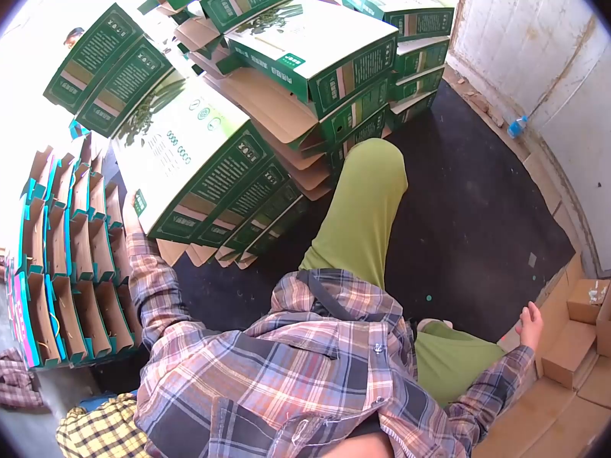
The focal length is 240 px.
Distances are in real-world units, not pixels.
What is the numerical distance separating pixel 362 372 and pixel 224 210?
41.3 cm

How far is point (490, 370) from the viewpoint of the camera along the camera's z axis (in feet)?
0.921

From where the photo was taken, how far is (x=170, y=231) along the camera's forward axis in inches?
15.35

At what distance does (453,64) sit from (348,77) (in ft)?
3.544

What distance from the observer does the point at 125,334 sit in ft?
2.519

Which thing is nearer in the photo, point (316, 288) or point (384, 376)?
point (384, 376)

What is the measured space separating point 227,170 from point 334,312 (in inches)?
12.17

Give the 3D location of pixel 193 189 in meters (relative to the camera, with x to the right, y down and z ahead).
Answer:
(-0.190, -0.067, 0.362)

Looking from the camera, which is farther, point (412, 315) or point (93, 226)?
point (93, 226)

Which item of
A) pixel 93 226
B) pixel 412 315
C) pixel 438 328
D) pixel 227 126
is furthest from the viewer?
pixel 93 226

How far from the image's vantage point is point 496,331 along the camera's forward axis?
0.645 meters

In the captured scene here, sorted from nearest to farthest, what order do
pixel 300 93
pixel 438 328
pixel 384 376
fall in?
1. pixel 384 376
2. pixel 300 93
3. pixel 438 328

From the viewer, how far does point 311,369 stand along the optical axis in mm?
194

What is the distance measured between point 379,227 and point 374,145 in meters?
0.156

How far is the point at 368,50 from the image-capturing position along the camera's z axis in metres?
0.357

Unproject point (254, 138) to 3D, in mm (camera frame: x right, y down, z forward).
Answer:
(-89, -158, 382)

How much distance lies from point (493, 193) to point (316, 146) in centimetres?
78.6

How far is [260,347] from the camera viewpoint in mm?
205

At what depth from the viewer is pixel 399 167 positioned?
0.417 meters

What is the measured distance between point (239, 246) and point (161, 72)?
21.82 inches

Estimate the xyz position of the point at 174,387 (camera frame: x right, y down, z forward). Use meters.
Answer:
(-0.110, 0.134, 0.140)

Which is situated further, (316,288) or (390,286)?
(390,286)

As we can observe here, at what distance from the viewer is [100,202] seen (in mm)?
951
